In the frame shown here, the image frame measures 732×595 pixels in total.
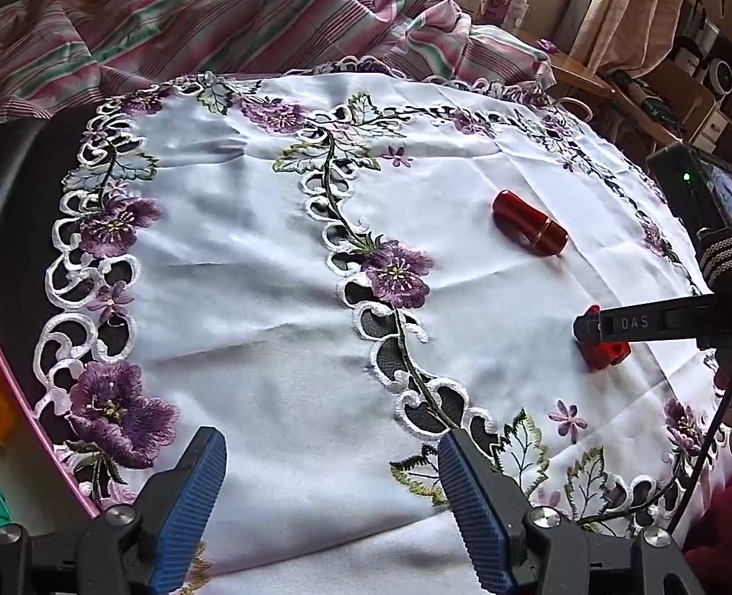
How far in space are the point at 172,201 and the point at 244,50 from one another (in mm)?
381

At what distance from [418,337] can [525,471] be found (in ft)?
0.33

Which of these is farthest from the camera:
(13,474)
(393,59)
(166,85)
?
(393,59)

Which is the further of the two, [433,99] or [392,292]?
[433,99]

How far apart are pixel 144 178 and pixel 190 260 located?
0.10 m

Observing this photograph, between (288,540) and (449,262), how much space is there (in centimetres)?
21.1

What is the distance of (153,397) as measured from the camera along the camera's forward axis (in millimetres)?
172

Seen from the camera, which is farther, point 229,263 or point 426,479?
point 229,263

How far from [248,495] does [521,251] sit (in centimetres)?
27.7

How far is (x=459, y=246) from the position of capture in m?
0.31

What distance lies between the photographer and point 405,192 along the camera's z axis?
332 millimetres

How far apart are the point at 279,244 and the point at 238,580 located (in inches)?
7.71

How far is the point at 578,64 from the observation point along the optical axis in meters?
1.03

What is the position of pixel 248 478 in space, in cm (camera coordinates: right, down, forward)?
(-5.0, 7.9, 16.1)

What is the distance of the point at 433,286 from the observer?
270 millimetres

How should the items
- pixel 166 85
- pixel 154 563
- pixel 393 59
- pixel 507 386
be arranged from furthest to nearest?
pixel 393 59, pixel 166 85, pixel 507 386, pixel 154 563

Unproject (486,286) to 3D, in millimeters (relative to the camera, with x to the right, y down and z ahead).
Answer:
(86, -9, 286)

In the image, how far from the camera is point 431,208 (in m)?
0.33

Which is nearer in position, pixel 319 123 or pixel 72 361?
pixel 72 361

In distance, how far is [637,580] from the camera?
0.05 meters

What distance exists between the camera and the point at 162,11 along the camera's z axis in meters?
0.48

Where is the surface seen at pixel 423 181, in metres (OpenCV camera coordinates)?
(0.051, -0.102, 0.351)

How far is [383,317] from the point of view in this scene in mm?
242
